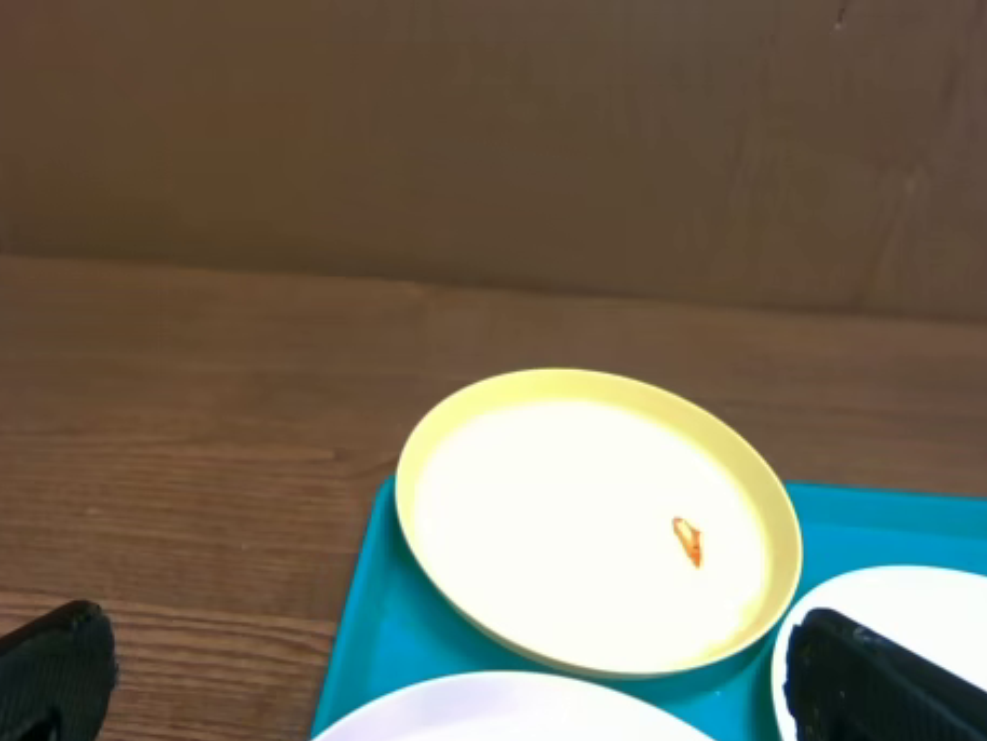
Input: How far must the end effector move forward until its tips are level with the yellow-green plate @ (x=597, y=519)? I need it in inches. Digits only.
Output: 8.4
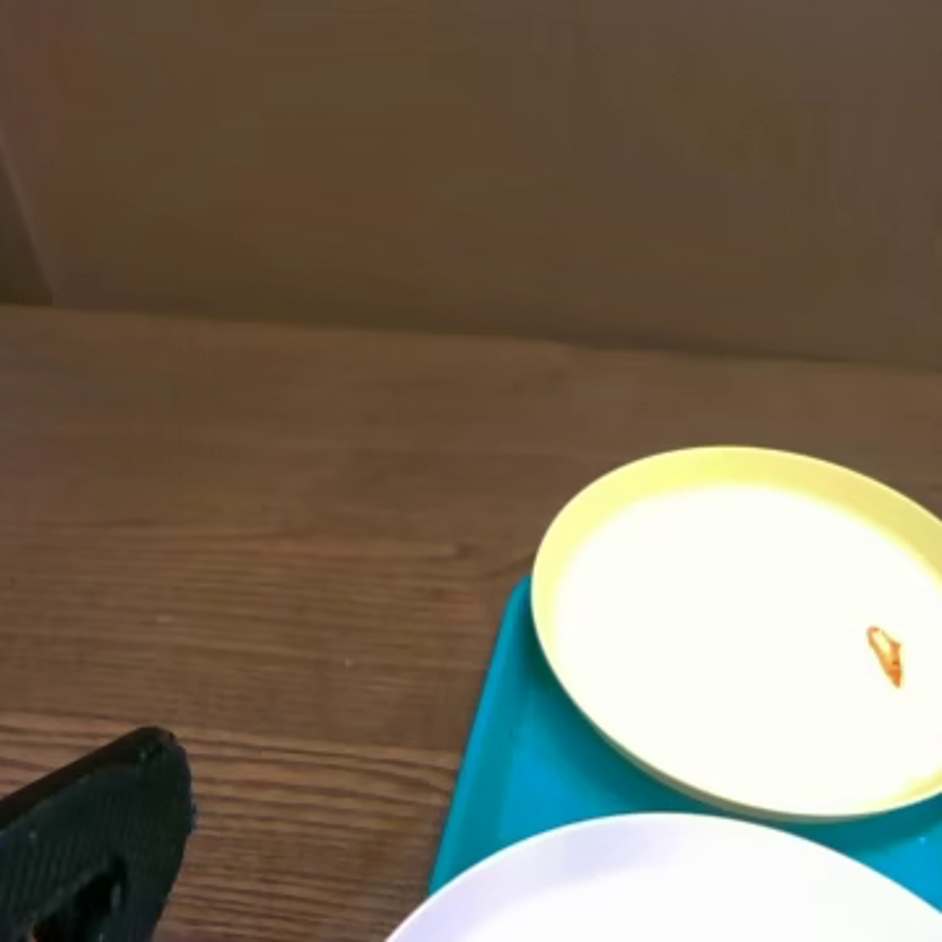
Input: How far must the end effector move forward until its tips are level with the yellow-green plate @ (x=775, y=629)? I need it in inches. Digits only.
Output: 8.4
